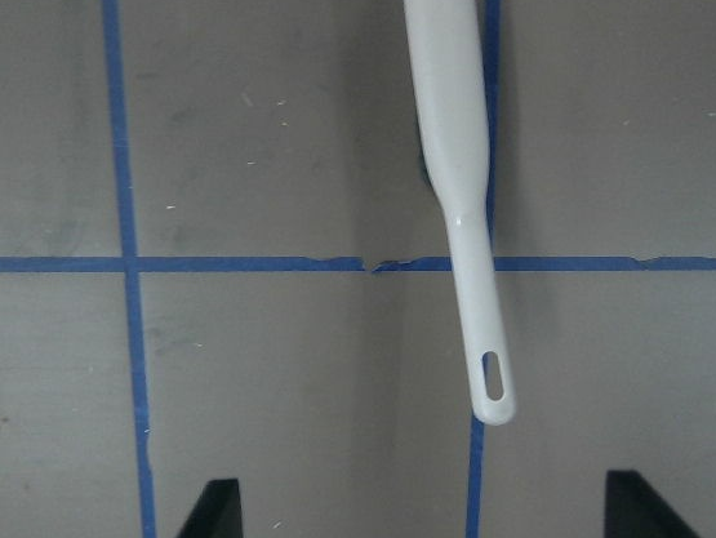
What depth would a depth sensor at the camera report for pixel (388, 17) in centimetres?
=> Roughly 37.3 centimetres
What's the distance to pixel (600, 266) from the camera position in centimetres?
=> Roughly 40.9 centimetres
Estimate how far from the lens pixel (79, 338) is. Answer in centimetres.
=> Roughly 40.5 centimetres
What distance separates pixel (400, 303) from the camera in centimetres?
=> Roughly 40.9 centimetres
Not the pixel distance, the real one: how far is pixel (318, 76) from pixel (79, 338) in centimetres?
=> Roughly 23.4 centimetres
